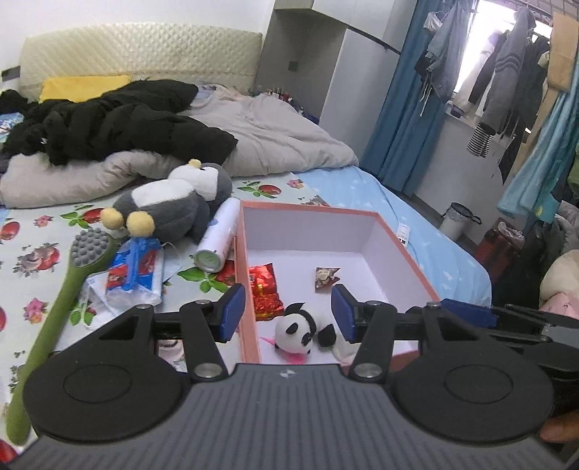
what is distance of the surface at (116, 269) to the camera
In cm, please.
40.8cm
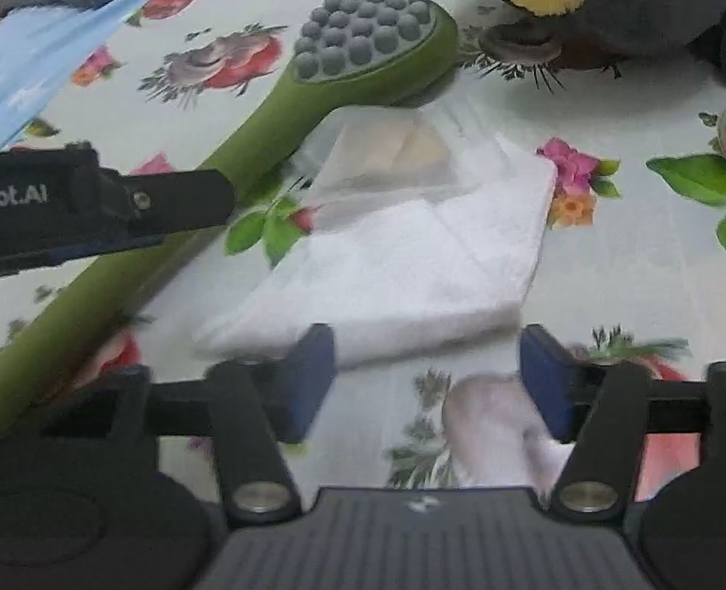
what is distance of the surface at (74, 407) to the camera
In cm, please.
7.9cm
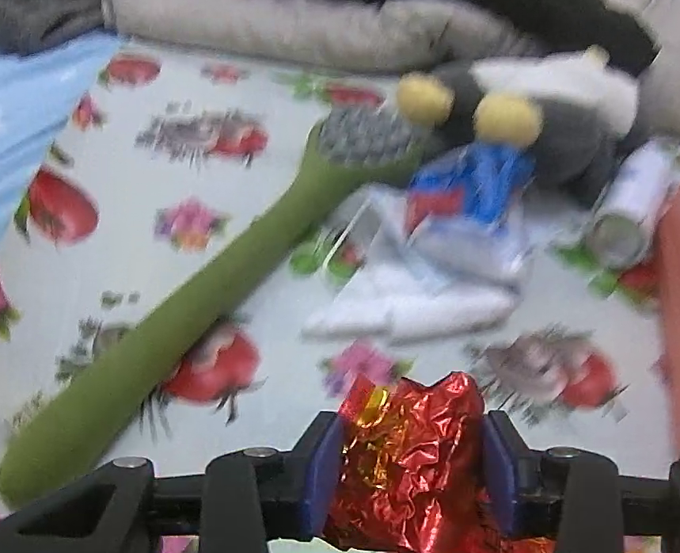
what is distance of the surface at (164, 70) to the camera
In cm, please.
60.6cm
